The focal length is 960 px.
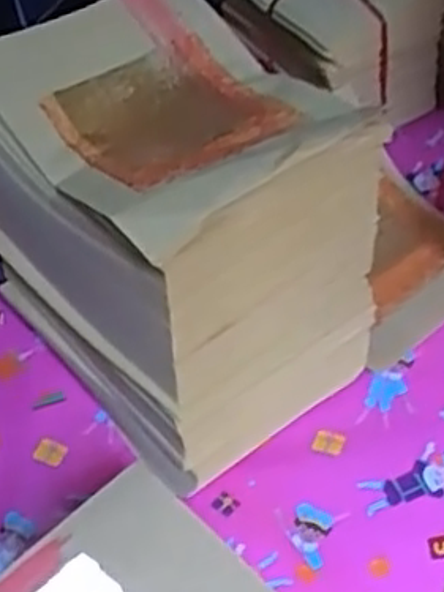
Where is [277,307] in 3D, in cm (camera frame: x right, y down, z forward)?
(3.3, 0.7, 57.9)

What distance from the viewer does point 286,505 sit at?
2.106ft

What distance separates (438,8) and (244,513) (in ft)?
1.42

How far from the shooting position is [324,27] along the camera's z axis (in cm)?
76.8

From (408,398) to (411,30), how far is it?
0.996ft

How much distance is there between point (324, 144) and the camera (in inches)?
19.92

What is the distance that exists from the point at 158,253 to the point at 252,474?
0.23 metres

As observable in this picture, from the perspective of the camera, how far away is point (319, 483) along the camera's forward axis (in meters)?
0.65

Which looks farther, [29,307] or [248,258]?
[29,307]

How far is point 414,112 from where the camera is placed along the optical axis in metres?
0.85

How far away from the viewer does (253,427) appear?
24.90 inches

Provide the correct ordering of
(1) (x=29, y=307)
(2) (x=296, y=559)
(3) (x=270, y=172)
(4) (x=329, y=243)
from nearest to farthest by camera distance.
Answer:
(3) (x=270, y=172) → (4) (x=329, y=243) → (2) (x=296, y=559) → (1) (x=29, y=307)

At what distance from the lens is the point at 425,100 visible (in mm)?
850

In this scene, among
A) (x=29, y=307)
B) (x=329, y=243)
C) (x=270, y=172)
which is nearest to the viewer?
(x=270, y=172)

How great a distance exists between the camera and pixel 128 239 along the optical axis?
493 mm

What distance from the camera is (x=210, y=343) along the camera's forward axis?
550 mm

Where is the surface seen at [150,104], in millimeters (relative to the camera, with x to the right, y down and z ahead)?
(-43, -116, 589)

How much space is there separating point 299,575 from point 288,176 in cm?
26.7

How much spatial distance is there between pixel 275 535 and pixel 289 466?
0.06 meters

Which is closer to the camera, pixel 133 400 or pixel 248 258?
pixel 248 258

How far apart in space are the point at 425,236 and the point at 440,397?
150 mm

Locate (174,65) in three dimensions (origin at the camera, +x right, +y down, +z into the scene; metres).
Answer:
(-0.029, -0.142, 0.601)
